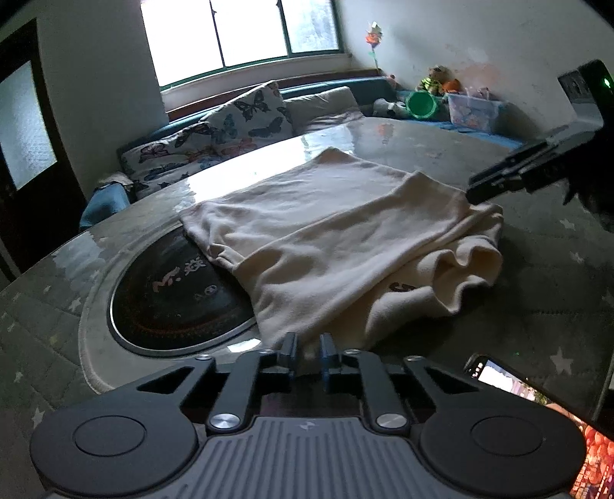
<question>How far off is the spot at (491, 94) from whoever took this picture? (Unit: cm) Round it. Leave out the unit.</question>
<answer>149</answer>
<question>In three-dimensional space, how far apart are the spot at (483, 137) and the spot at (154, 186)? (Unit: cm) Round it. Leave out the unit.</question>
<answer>201</answer>
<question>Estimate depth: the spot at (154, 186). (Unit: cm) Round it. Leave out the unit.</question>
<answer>141</answer>
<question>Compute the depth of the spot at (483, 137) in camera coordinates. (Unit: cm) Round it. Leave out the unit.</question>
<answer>141</answer>
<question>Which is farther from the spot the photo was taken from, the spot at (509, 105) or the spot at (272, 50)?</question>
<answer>spot at (272, 50)</answer>
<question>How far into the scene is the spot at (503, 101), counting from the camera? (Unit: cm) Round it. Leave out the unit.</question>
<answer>137</answer>
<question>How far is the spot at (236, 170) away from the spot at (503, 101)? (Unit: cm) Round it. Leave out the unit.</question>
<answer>197</answer>
